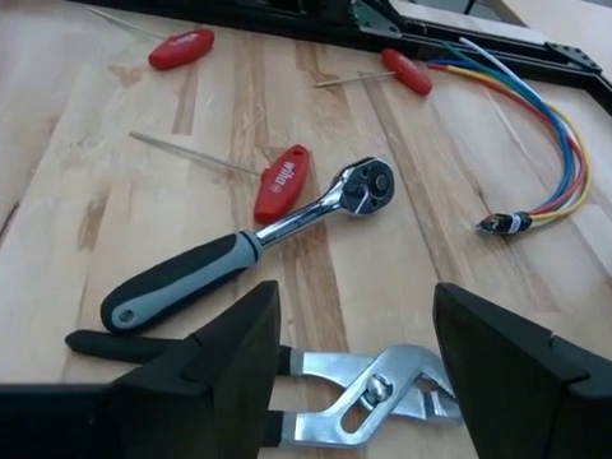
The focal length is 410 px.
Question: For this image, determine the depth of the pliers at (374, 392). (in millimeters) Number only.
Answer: 194

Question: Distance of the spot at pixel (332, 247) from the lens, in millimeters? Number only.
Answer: 262

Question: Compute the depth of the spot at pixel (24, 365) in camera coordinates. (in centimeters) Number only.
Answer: 18.1

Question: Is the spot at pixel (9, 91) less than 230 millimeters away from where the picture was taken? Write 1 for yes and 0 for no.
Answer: 0

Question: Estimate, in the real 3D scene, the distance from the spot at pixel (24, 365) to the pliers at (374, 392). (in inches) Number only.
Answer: 6.1

